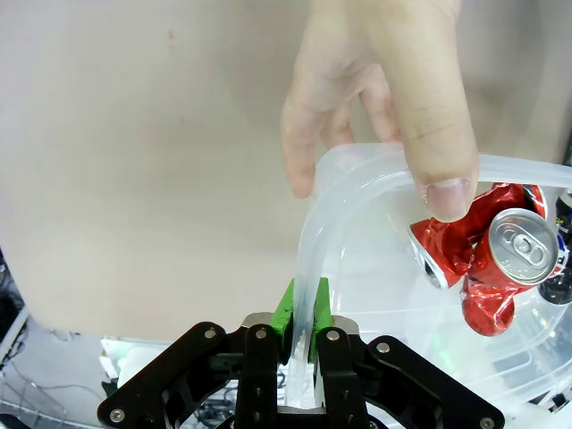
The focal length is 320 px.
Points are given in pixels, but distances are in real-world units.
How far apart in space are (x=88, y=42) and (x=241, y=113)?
0.190 meters

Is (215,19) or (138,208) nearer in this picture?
(215,19)

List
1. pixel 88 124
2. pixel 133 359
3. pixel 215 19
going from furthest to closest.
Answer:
pixel 133 359, pixel 88 124, pixel 215 19

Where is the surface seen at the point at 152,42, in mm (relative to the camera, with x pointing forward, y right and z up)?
(274, -135, 178)

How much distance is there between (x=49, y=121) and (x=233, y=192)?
9.53 inches

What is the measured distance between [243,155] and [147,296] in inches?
9.70

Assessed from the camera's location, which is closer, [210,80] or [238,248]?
[210,80]

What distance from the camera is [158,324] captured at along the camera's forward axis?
45.2 cm

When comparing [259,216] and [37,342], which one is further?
[37,342]

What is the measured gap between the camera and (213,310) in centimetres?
44.4

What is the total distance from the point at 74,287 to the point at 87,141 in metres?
0.231

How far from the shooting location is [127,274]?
40.3 centimetres

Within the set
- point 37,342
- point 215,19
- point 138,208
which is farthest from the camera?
point 37,342

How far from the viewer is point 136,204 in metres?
0.356

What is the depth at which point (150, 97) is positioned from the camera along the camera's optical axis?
0.301 m

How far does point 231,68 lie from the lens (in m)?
0.297

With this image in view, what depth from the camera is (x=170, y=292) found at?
422 millimetres

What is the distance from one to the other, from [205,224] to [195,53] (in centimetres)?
19.6

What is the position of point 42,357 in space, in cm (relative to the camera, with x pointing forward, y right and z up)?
(170.5, -175.8, -100.1)

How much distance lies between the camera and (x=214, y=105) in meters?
0.314

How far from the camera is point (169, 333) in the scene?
1.514 feet

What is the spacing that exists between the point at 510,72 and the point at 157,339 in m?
0.641

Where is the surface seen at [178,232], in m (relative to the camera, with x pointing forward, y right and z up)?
(0.380, -0.131, -0.017)
